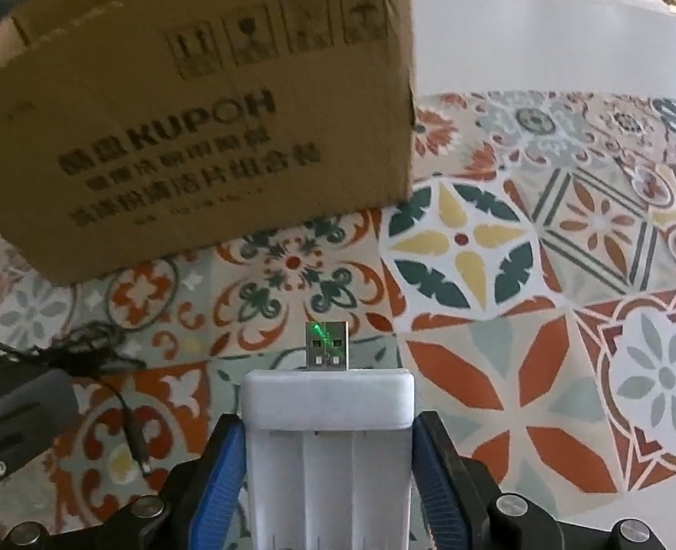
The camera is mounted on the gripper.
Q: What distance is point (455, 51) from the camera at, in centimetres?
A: 34.9 cm
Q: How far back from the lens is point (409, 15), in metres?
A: 0.147 m
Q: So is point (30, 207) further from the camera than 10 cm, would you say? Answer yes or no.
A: Yes
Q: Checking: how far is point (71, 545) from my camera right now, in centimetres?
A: 5.9 cm
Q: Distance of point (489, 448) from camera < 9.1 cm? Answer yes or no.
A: No
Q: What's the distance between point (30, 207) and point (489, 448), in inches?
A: 9.8 in
